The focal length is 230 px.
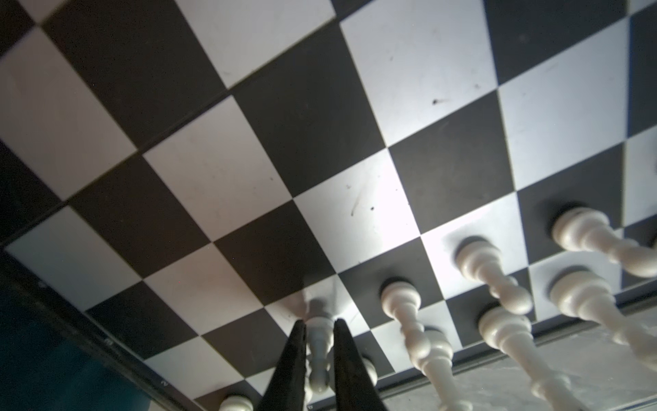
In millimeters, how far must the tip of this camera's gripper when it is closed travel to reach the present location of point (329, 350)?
12

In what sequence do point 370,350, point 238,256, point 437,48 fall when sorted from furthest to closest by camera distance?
point 370,350, point 238,256, point 437,48

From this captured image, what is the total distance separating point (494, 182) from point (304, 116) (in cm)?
6.9

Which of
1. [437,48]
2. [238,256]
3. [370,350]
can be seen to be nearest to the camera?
[437,48]

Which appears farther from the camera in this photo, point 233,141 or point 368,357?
point 368,357

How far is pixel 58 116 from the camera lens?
0.07m

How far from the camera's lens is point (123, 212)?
83mm

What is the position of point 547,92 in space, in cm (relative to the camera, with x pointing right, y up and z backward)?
(6.9, 3.1, -7.0)

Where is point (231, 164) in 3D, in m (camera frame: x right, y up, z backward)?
(-0.030, 0.011, -0.077)

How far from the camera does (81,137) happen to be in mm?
72

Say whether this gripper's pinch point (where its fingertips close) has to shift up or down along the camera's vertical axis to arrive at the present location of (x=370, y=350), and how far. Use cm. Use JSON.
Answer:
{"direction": "down", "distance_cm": 1.7}

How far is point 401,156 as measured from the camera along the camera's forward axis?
0.250 feet

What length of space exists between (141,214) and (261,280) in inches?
1.95

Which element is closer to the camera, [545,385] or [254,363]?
[545,385]

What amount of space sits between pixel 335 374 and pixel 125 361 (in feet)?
0.35

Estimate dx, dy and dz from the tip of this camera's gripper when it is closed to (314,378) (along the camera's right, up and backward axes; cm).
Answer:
(-0.1, -1.0, 1.0)

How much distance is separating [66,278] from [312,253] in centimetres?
10.1

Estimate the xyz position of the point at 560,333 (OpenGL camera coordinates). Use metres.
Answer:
(0.114, -0.058, -0.109)

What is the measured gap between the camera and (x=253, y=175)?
7.8 centimetres

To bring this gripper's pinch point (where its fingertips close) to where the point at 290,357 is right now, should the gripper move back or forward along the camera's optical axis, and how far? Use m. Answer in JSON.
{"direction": "back", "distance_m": 0.022}

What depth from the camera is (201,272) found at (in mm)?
93

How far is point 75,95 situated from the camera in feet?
0.22

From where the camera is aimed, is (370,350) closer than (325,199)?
No

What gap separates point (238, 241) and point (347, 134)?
0.06m

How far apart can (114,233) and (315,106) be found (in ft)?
0.28

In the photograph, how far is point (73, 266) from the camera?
9.1 cm

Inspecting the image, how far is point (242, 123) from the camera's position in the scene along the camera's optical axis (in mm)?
72
